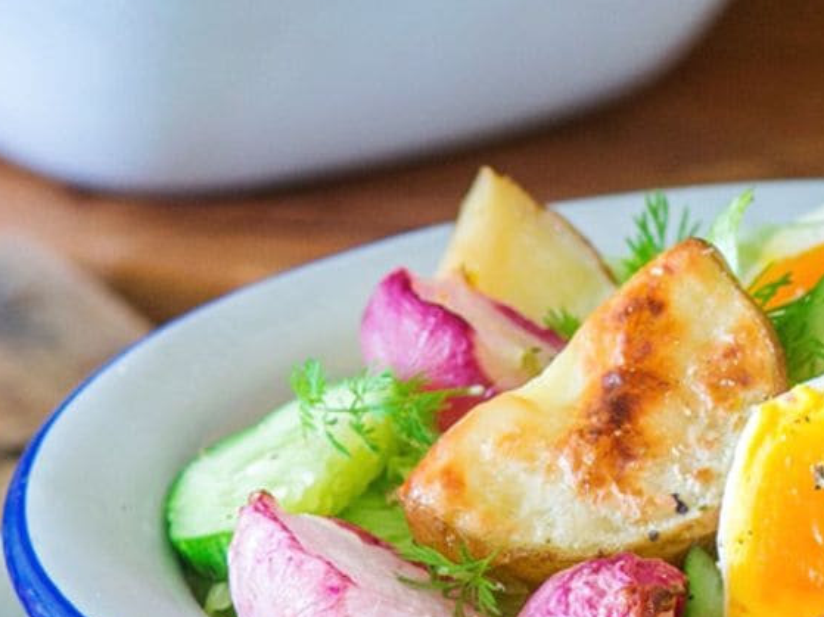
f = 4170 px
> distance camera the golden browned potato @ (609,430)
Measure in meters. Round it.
I'd say 0.53 m.
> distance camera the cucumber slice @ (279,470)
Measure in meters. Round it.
I'd say 0.55 m.
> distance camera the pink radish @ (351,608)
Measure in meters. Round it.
I'd say 0.50 m.
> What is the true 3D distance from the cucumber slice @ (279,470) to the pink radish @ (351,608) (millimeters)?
roughly 46 mm
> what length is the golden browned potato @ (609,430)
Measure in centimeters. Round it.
It measures roughly 5 cm.
